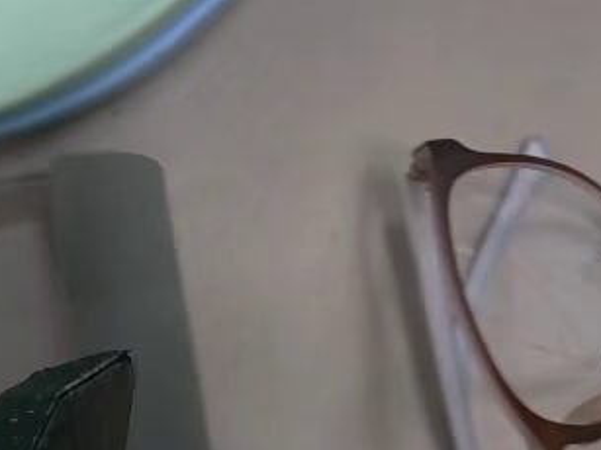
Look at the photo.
please estimate depth for the spot at column 404, row 83
Report lengths in m. Leave out the unit.
Answer:
0.170
With the spot at column 46, row 427 as zero, what's the depth of the spot at column 177, row 77? Report lengths in m. Leave out the unit.
Answer:
0.105
How far away does the spot at column 417, row 323 sit from the point where this was shot? Report lengths in m. Leave out the unit.
Answer:
0.161
Is the spot at column 380, row 298 less than 0.38 meters from the camera? Reply YES or NO.
Answer:
YES
Where along the depth axis is the spot at column 284, row 81, counting from the camera? Report lengths in m. Leave out the unit.
Answer:
0.175
